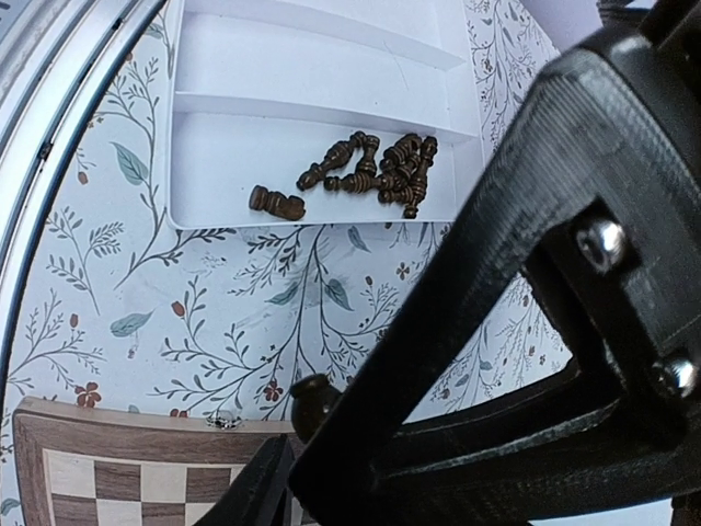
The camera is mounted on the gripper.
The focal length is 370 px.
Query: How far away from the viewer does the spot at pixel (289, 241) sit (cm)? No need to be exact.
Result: 26 cm from the camera.
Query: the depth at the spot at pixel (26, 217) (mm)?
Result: Close to 165 mm.
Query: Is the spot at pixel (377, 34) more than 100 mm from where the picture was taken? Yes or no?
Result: Yes
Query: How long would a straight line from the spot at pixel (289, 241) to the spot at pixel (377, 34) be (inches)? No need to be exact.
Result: Straight line: 7 in.
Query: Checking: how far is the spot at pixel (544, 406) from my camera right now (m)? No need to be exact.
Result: That's 0.06 m.
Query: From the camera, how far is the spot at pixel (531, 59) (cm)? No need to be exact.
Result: Approximately 45 cm.
